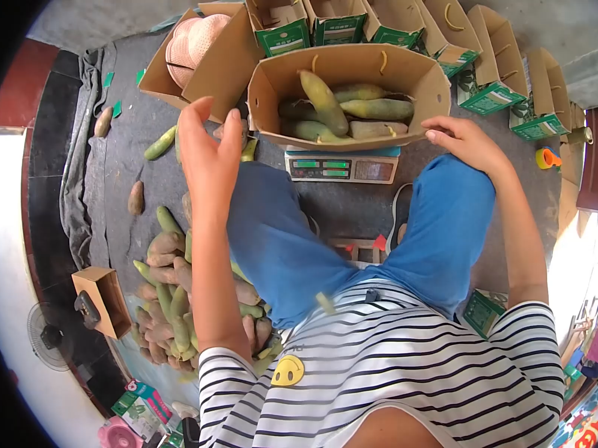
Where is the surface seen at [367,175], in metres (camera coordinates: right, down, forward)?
(0.204, -0.146, 0.662)

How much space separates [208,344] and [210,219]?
182 mm

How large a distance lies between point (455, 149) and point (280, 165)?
561mm

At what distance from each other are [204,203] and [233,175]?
41mm

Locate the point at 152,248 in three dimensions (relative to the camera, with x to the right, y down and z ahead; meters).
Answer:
(-0.603, 0.102, 0.800)

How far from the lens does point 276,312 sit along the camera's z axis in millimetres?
391

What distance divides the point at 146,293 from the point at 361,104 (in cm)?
106.7

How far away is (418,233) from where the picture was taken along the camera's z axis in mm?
360

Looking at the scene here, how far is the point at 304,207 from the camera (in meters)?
0.738

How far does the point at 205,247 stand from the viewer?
239 millimetres

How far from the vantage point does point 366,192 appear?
703 mm

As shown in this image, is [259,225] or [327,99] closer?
[259,225]

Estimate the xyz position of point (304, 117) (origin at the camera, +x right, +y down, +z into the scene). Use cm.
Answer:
(1.0, -28.2, 56.7)

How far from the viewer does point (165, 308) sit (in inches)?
30.93

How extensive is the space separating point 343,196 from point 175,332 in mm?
759

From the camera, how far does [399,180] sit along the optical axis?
0.682 metres

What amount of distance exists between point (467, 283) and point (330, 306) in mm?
257

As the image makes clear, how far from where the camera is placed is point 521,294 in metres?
0.200

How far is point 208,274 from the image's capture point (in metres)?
0.248
